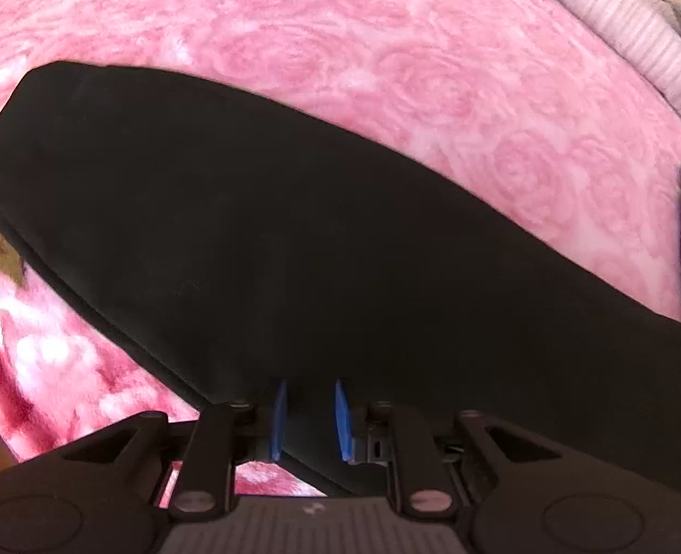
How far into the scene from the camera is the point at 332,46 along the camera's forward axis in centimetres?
27.2

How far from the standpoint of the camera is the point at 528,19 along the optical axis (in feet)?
1.324

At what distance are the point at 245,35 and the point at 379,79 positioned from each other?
10.5cm

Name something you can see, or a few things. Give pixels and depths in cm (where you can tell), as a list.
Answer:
- long black folded cloth garment (267, 247)
- ribbed white fabric roll (645, 53)
- pink rose-patterned plush blanket (375, 63): 27.5 cm

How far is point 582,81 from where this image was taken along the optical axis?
37.2 centimetres

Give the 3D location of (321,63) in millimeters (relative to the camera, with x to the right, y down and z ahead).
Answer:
(-12, -152, 259)

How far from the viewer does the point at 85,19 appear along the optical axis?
8.96 inches

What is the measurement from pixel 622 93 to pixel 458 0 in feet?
0.831

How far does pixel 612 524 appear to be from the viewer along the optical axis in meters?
0.045

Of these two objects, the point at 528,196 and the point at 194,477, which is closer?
the point at 194,477

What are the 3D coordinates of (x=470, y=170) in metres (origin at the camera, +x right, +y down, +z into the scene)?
(0.087, -0.071, 0.253)

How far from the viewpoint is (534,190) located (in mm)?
266

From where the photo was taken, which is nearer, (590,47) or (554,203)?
(554,203)

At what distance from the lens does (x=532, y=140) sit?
292 mm

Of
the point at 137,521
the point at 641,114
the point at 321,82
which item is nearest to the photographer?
the point at 137,521

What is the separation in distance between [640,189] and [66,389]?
0.487m

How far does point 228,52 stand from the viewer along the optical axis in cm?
24.2

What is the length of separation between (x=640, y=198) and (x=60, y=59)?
51.8cm
